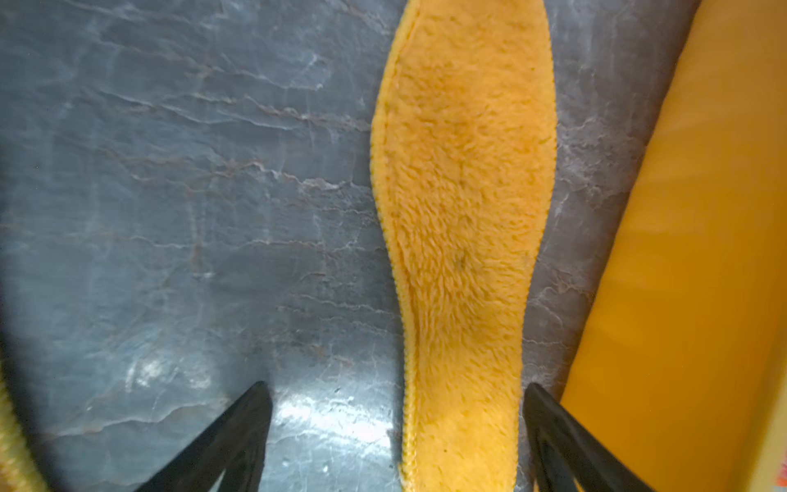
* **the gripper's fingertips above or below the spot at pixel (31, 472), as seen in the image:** Above.
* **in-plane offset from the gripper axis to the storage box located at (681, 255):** 4.1 in to the right, 1.5 in up.
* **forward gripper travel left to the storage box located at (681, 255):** 1.0 in.
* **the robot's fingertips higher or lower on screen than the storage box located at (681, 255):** Lower.
